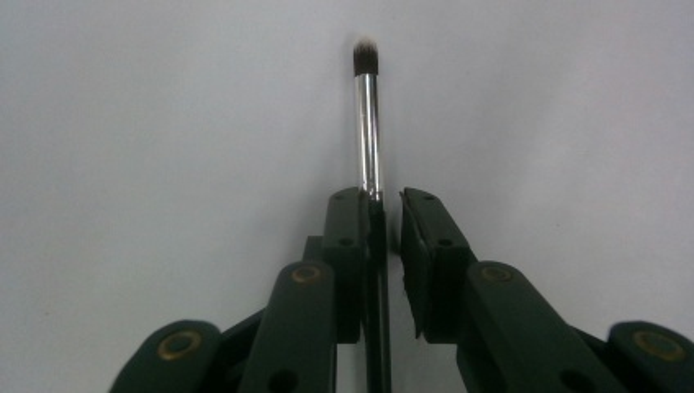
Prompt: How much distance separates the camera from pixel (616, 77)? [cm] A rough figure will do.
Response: Approximately 12 cm.

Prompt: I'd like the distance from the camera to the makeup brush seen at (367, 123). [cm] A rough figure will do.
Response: It's roughly 11 cm from the lens.

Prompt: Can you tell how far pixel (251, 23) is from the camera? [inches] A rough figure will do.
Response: Pixel (251, 23) sits about 4 in away.

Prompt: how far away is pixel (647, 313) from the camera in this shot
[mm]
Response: I'd say 128 mm.

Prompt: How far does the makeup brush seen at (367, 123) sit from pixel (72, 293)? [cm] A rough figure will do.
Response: Best guess: 10 cm.

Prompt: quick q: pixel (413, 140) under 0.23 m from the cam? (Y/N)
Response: Y.

